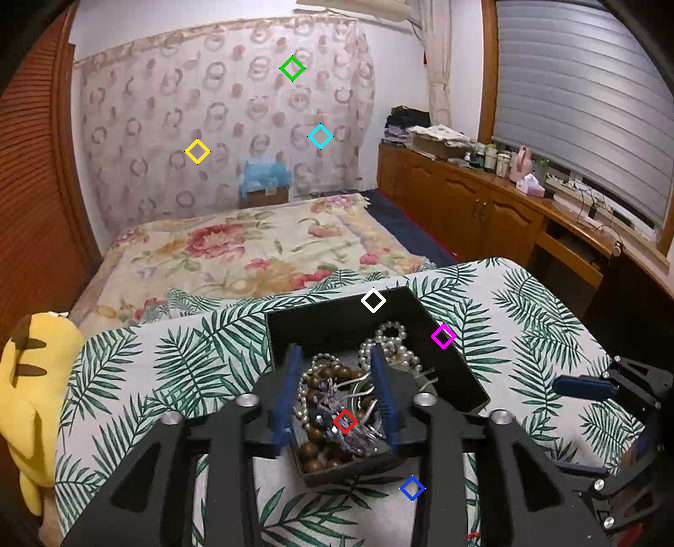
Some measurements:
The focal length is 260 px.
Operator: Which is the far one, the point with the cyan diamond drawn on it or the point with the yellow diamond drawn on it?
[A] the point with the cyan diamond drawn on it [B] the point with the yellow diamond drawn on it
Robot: [A] the point with the cyan diamond drawn on it
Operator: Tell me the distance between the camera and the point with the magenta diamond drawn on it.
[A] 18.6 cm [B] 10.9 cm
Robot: [A] 18.6 cm
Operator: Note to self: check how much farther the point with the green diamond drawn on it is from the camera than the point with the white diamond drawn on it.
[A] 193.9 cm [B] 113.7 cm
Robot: [B] 113.7 cm
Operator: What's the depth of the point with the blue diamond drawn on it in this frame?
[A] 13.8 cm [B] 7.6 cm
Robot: [A] 13.8 cm
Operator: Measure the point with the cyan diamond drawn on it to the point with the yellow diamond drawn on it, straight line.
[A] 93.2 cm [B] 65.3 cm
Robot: [A] 93.2 cm
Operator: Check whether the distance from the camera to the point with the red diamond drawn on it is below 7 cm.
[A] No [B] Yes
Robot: [A] No
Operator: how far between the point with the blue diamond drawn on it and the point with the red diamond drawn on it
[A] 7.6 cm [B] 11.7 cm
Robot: [A] 7.6 cm
